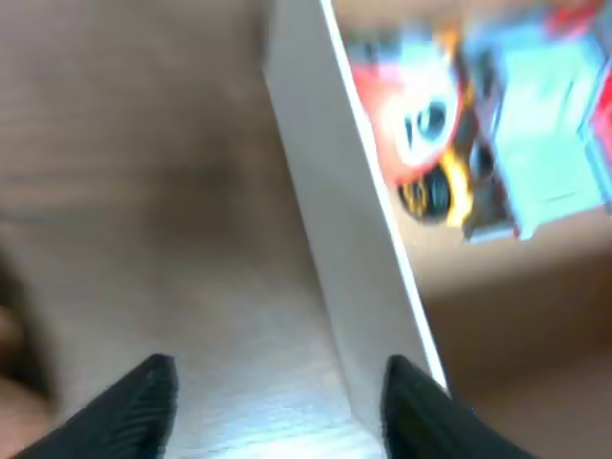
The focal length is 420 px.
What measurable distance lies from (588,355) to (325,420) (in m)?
0.139

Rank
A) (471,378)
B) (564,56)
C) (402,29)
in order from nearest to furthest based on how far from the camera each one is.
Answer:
(564,56) < (471,378) < (402,29)

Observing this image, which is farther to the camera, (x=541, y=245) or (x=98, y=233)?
(x=541, y=245)

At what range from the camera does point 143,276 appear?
0.626 ft

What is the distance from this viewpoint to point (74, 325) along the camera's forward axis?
0.182m

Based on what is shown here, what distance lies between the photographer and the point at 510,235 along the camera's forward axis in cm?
22.5

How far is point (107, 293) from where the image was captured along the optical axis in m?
0.187

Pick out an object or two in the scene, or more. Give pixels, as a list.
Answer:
- white wall [352, 217]
- orange car [416, 116]

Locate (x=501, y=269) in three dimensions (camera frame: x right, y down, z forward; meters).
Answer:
(0.100, 0.021, 0.222)

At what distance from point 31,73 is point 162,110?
0.226 feet

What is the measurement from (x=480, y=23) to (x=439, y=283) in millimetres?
153

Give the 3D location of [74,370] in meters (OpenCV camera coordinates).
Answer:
(-0.105, 0.064, 0.179)

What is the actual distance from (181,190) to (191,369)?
0.085 metres

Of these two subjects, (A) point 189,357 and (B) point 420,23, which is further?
(B) point 420,23

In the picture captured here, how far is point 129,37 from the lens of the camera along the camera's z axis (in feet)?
0.687

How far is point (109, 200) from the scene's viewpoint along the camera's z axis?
0.194 m

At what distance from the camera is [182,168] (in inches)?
7.98

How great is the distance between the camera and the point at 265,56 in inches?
8.32
